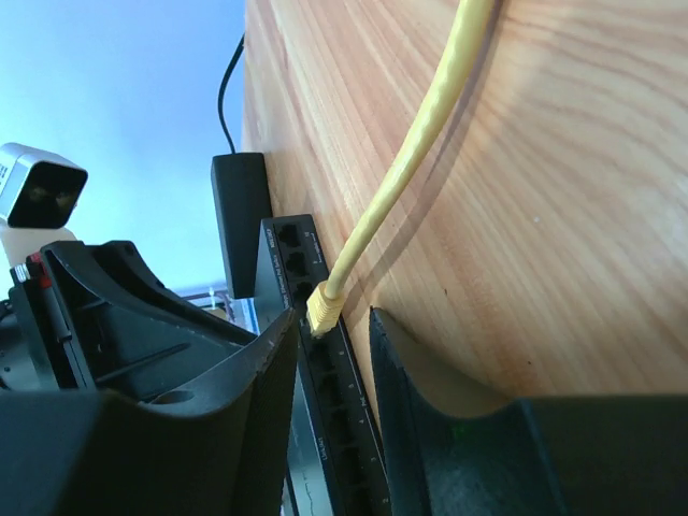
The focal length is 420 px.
Prompt: Between the yellow plug seen at (321, 306) and the point at (417, 242), how far is it?
Response: Close to 5.6 cm.

Prompt: How much distance separates the camera from the point at (438, 304)?
Response: The camera is 11.1 cm from the point at (438, 304).

Prompt: Could you figure out which of the point at (542, 270) and the yellow plug seen at (321, 306) is farther away?
Response: The yellow plug seen at (321, 306) lies farther out.

Prompt: For my depth test, please say which of the point at (294, 25) and the point at (468, 281) is the farther object.
Response: It would be the point at (294, 25).

Prompt: I'd like the distance from the camera to the point at (208, 152).
Response: It's 47.8 cm away.

Prompt: Tell me by how much the point at (352, 285) is farther from the camera than the point at (417, 242).
Response: That's about 5.5 cm.

